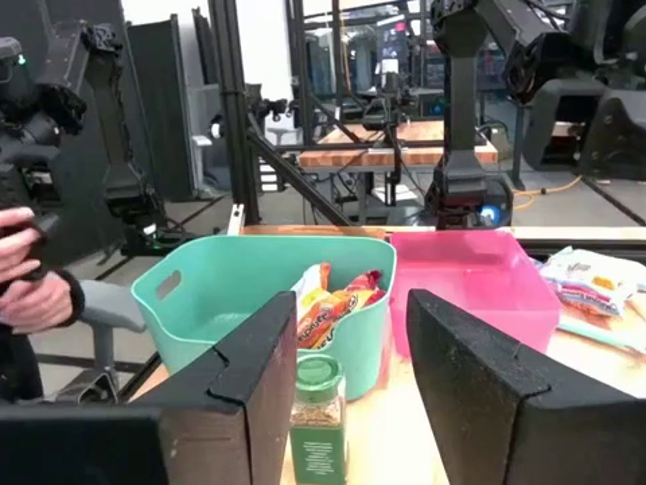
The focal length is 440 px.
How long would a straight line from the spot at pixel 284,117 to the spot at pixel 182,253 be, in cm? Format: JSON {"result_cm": 185.3}
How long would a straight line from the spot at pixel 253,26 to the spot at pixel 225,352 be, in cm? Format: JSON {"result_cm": 280.3}
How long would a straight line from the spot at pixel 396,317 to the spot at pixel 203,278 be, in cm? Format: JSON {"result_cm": 25.8}
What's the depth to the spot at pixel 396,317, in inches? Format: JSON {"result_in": 20.4}
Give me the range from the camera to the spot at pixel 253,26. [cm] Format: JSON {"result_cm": 253.8}
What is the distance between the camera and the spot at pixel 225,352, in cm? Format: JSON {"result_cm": 7.4}
